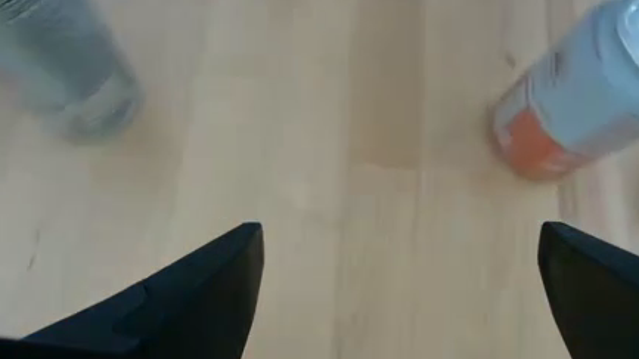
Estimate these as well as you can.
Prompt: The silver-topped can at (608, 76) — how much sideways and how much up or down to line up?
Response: Right 100 mm / up 19 mm.

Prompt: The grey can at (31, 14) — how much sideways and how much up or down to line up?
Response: Left 124 mm / up 46 mm.

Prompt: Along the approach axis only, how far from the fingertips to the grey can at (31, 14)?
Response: Around 77 mm.

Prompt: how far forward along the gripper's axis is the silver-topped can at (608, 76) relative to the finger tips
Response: Around 109 mm.

